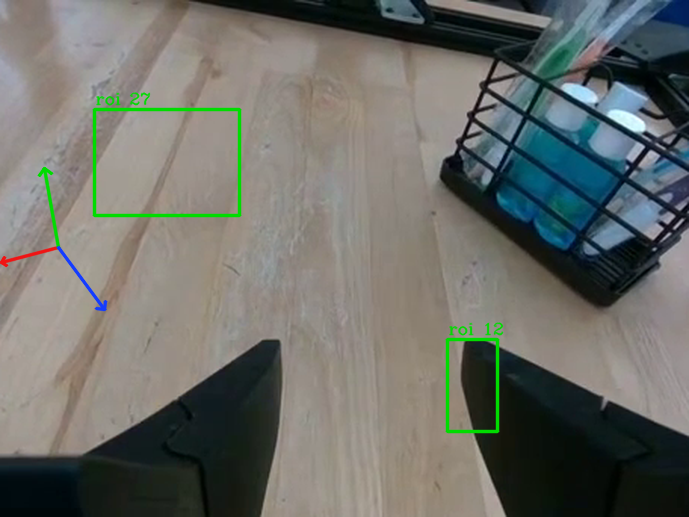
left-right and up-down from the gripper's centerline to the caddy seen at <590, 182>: right 5.9 inches, then up 0.2 inches
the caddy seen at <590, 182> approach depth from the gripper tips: 7.9 inches
